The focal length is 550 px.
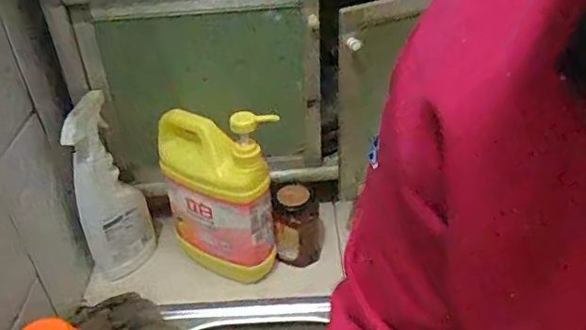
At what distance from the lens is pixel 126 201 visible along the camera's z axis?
709 mm

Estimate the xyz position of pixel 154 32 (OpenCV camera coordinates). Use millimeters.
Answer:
(-158, -152, 635)

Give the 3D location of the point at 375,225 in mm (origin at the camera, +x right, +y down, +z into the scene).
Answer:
(60, 44, 403)

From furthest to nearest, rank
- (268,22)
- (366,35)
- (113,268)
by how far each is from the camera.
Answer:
(113,268), (268,22), (366,35)

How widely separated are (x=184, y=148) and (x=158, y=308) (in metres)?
0.21

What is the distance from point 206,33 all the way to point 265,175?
0.606 feet

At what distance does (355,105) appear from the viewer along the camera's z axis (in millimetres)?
630

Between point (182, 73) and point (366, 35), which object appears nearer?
point (366, 35)

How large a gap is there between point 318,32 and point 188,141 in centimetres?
20.2

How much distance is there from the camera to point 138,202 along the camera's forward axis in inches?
28.67

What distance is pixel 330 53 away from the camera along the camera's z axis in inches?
27.76

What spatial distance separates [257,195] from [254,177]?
0.03m

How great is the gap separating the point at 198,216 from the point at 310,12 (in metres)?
0.28

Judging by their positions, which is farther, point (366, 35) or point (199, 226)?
point (199, 226)

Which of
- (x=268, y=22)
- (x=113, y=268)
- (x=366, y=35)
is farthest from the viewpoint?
(x=113, y=268)

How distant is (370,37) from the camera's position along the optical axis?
0.58 m

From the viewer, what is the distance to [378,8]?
0.58m

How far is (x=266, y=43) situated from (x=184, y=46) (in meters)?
0.10

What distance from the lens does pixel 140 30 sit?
2.060ft

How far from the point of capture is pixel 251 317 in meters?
0.69

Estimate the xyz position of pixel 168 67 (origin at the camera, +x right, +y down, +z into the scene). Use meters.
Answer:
(-0.154, -0.121, 0.685)

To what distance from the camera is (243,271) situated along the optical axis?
0.73m
